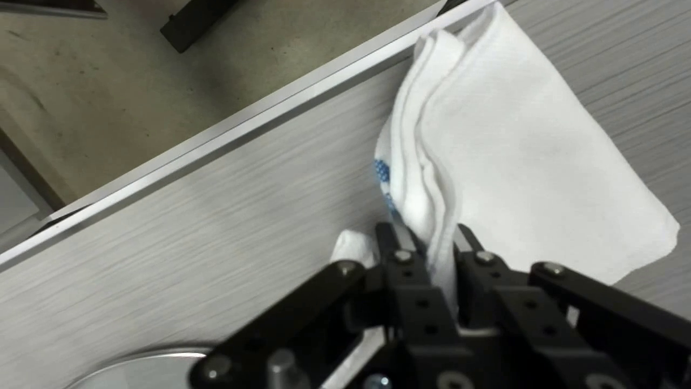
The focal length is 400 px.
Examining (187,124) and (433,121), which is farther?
(187,124)

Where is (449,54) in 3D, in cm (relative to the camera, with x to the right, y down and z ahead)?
(4.1, -5.5, 15.5)

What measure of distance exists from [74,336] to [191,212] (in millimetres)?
114

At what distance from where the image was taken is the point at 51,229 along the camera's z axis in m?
0.22

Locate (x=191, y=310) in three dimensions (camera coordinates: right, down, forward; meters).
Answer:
(-0.090, 0.067, 0.233)

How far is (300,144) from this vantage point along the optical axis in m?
0.20

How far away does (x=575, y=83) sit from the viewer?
190 millimetres

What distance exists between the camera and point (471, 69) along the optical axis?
15.5cm

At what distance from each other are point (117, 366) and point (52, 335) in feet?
0.14

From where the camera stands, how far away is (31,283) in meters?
0.23

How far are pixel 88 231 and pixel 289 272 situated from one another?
0.11m

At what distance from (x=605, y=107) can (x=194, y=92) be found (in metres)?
1.06

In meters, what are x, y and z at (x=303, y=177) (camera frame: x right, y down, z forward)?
(-0.022, -0.010, 0.205)

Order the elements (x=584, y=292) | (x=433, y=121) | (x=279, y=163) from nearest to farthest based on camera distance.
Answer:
(x=584, y=292) < (x=433, y=121) < (x=279, y=163)

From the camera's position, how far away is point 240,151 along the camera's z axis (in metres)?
0.20

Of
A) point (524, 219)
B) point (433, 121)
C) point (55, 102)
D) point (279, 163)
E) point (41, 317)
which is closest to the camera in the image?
point (433, 121)

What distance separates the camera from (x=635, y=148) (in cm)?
20.2

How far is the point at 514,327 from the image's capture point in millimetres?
94

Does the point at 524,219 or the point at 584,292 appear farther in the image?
the point at 524,219

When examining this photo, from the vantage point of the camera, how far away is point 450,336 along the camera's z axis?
0.285 ft

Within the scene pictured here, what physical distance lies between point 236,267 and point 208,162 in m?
0.06

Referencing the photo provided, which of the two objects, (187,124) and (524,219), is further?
(187,124)

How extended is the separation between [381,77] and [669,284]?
0.21 metres
